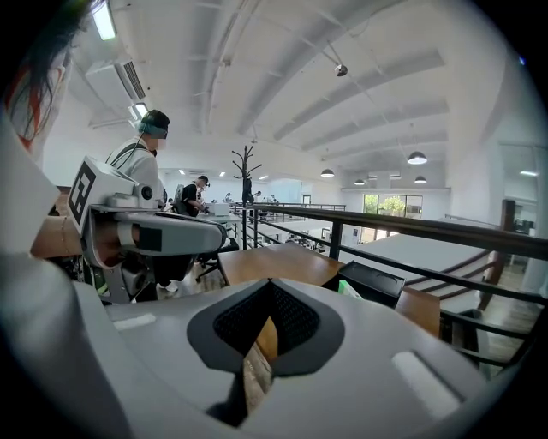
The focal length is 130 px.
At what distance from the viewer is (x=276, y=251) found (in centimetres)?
84.8

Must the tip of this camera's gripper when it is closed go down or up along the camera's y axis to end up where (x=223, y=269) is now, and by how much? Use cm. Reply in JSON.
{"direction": "down", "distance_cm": 20.3}

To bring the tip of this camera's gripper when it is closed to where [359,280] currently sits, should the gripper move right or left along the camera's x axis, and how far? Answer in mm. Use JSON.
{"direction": "right", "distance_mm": 315}

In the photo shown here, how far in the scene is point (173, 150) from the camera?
10.995 ft

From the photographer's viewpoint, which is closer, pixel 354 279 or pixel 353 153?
pixel 354 279

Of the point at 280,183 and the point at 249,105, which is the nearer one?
the point at 249,105

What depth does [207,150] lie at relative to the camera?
376.8 cm

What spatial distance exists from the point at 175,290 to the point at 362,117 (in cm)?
541.4

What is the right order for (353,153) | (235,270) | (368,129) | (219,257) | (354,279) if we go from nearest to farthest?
(354,279) → (235,270) → (219,257) → (368,129) → (353,153)

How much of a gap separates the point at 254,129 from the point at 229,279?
450.8 cm

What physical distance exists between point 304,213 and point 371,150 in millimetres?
4937

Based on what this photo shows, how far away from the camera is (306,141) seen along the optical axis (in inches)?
176.54

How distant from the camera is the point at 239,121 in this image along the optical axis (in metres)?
3.284

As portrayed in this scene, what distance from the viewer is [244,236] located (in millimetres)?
1575

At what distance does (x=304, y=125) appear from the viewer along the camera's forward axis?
11.606ft

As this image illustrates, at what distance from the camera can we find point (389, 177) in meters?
3.945

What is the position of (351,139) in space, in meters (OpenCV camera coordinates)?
(2.713, -2.717, 3.718)

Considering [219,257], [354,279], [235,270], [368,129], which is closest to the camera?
[354,279]

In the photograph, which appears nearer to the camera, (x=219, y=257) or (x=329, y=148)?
(x=219, y=257)

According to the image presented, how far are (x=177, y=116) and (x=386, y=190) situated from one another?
24.569 ft

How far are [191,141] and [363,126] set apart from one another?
5451 mm

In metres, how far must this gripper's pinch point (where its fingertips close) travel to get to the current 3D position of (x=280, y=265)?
0.590

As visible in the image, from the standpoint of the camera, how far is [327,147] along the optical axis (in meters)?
4.529

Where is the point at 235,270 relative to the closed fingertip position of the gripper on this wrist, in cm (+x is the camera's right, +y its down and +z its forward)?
(-17.5, 20.4, 48.3)

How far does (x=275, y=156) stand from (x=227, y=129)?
6.282 ft

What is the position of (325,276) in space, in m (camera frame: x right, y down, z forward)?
(0.243, 0.274, 0.548)

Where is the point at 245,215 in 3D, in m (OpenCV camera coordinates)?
(-0.341, -0.022, 1.546)
